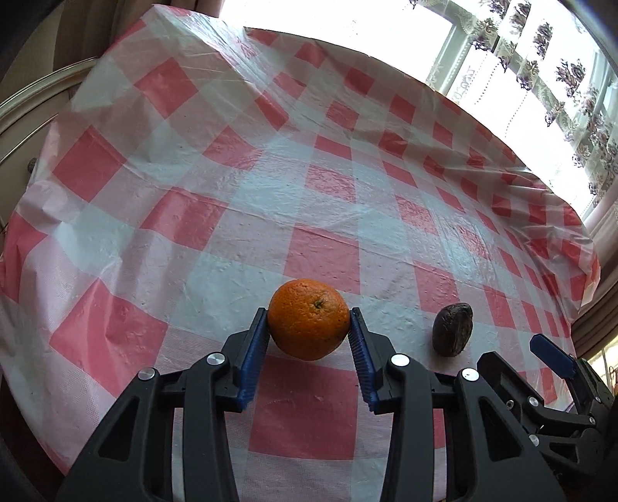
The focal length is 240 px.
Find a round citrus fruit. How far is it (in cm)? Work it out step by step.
Location: (308, 312)
Edges: (268, 306), (346, 333)
Size in the image = sqrt((346 - 268)^2 + (333 - 306)^2) = 83 px
Real size ≈ 3.8 cm
Distance from the camera = focal length * real size / size in the image = 240 * 3.8 / 83 = 11.0 cm
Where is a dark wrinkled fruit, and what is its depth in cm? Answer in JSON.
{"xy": [451, 333], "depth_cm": 13.8}
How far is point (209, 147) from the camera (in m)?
0.219
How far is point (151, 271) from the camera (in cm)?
12.7
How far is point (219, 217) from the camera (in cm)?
17.5
